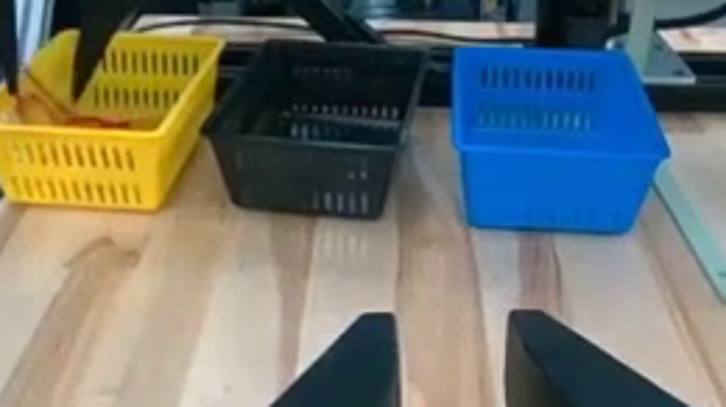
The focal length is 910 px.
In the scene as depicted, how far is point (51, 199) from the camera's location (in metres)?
0.517

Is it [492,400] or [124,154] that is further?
[124,154]

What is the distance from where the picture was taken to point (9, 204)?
0.525 meters

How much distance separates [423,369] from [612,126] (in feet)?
0.800

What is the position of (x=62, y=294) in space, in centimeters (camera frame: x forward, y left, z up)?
(45.2, 14.8, -4.5)

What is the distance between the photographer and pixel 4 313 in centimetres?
43.9

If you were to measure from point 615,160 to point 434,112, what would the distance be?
19.8 centimetres

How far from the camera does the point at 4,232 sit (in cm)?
50.2

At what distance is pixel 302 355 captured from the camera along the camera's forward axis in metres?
0.412

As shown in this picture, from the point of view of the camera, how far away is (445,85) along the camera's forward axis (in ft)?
2.132

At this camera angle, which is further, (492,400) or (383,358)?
(492,400)

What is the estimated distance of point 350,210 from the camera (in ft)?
1.637

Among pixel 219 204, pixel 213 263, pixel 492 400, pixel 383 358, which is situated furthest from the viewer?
pixel 219 204

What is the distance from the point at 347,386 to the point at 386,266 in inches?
15.42

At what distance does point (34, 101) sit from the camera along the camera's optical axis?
56.0cm

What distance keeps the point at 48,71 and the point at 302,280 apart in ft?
0.780

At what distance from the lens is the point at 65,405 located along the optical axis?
0.383 m

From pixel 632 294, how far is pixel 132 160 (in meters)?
0.271

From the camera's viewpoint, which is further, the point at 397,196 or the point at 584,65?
the point at 584,65

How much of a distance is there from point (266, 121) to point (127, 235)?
14.4 cm

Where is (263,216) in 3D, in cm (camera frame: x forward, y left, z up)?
(51.8, 5.6, -0.7)

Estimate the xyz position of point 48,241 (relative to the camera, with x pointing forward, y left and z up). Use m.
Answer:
(0.494, 0.169, -0.020)

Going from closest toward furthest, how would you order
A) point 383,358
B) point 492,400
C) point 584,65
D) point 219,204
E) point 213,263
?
point 383,358, point 492,400, point 213,263, point 219,204, point 584,65
